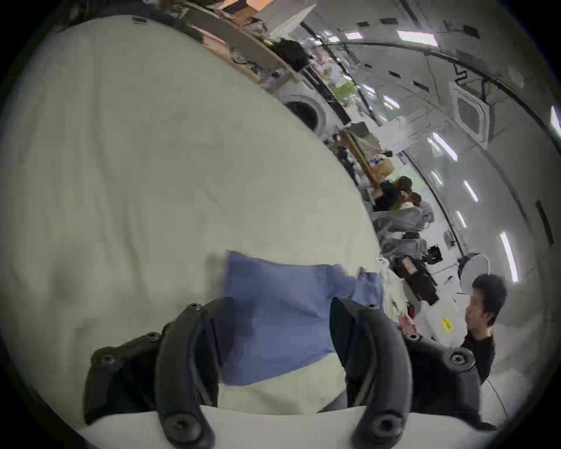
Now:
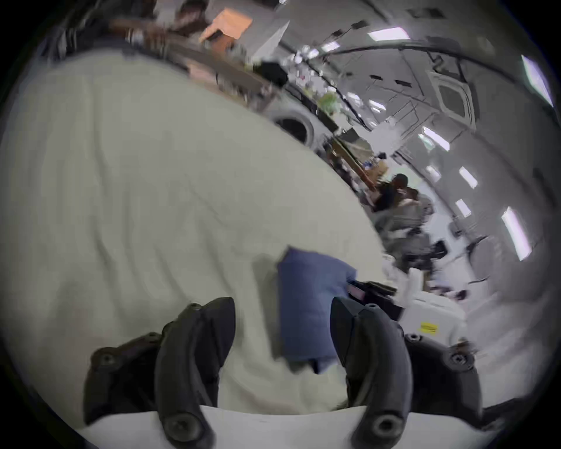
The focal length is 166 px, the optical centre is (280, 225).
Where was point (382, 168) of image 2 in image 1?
[387, 167]
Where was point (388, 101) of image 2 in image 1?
[402, 100]
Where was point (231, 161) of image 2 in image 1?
[244, 153]
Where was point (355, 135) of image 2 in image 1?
[365, 130]
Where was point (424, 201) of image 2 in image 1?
[426, 208]
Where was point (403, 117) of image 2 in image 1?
[415, 119]
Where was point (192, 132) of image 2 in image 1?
[203, 118]
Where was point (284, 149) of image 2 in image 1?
[296, 139]
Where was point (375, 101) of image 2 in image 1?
[389, 97]
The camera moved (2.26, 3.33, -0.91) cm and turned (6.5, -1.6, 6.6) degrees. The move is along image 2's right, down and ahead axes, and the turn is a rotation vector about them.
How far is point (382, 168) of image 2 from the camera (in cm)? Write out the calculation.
In image 1: (387, 167)
Lens distortion: too large to triangulate
Estimated depth ≈ 151.3 cm
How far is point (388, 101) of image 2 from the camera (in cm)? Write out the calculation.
In image 1: (402, 100)
Lens distortion: too large to triangulate
Estimated depth ≈ 485.9 cm
